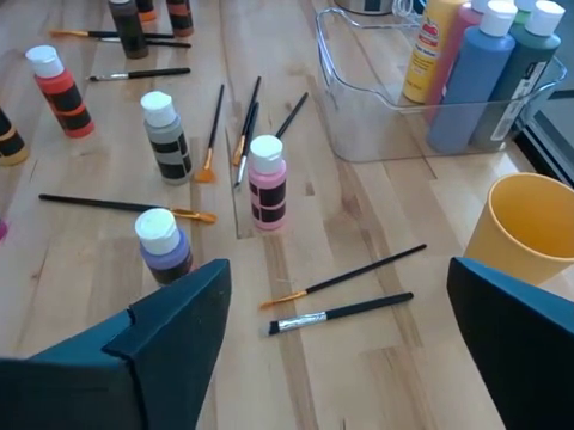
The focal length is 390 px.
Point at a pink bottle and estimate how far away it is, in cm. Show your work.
Position in the image: (268, 173)
Opposite edges: (249, 182), (285, 182)
Apparent size = 285 - 249 = 36 px
Physical size ≈ 3.1 cm
Depth = focal length · physical size / apparent size = 390 · 3.1 / 36 = 33.6 cm
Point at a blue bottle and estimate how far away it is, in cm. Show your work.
Position in the image: (488, 42)
Opposite edges: (453, 67), (494, 85)
Apparent size = √((494 - 453)² + (85 - 67)²) = 45 px
Physical size ≈ 4.5 cm
Depth = focal length · physical size / apparent size = 390 · 4.5 / 45 = 39.0 cm
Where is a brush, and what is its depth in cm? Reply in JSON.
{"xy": [203, 177], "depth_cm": 42.3}
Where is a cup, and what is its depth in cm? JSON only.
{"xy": [536, 234], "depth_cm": 33.2}
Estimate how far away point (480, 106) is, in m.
0.406
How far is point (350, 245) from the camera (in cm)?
38.4
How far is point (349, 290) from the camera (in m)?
0.354
